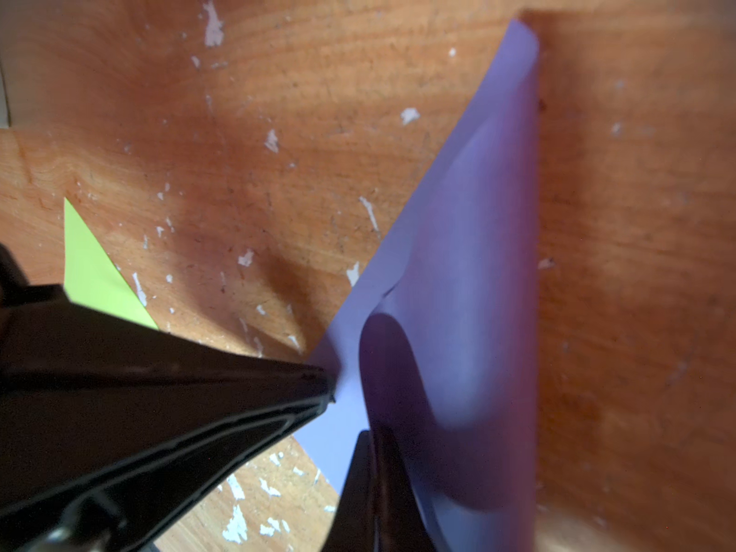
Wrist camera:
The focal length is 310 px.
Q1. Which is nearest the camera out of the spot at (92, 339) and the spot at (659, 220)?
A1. The spot at (659, 220).

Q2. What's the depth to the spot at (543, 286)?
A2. Around 7.1 cm.

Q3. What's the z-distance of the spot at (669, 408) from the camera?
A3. Around 6.3 cm.

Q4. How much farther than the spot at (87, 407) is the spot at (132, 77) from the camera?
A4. Around 6.8 cm.

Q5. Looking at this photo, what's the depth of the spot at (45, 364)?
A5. Around 7.3 cm.

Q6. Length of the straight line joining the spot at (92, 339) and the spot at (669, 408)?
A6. Around 13.5 cm.

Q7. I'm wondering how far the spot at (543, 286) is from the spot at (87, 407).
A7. Around 10.7 cm.

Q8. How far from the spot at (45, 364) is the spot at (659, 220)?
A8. Around 13.3 cm.

